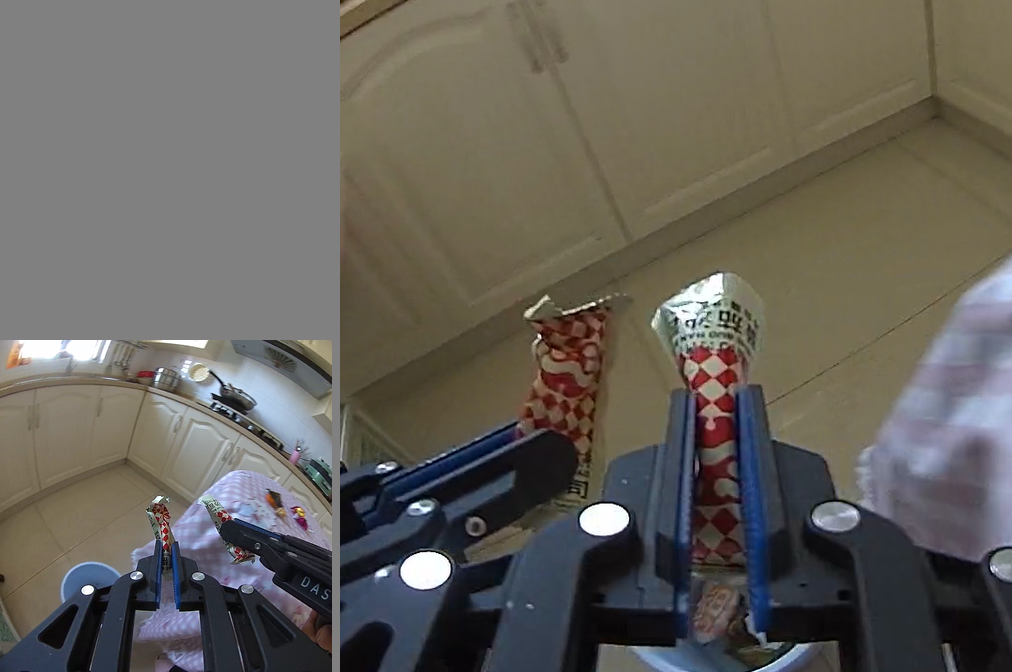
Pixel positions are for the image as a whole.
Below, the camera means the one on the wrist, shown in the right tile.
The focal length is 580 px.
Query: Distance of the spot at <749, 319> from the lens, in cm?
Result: 14.2 centimeters.
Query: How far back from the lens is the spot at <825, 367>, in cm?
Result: 100.5 centimeters.
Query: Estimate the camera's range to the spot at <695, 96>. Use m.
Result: 1.065 meters.
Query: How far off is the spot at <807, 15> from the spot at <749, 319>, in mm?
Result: 1118 millimeters.
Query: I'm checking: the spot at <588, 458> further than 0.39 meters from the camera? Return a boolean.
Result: False
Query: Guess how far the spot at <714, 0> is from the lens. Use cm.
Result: 93.7 centimeters.
